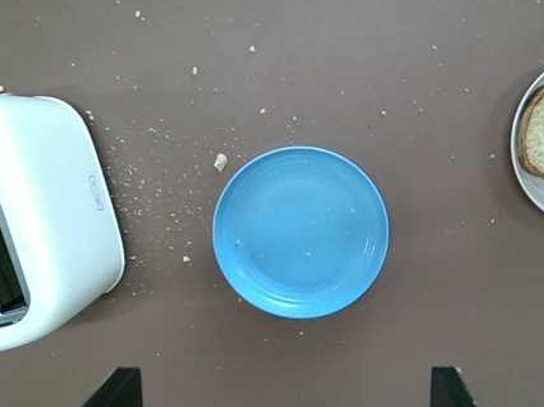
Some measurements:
Q1. How broad is the blue plate (inches)?
A1. Around 7.8 in, I'd say.

Q2. Work out how far the white toaster is from the camera's viewpoint. Use inches.
A2. 15.7 in.

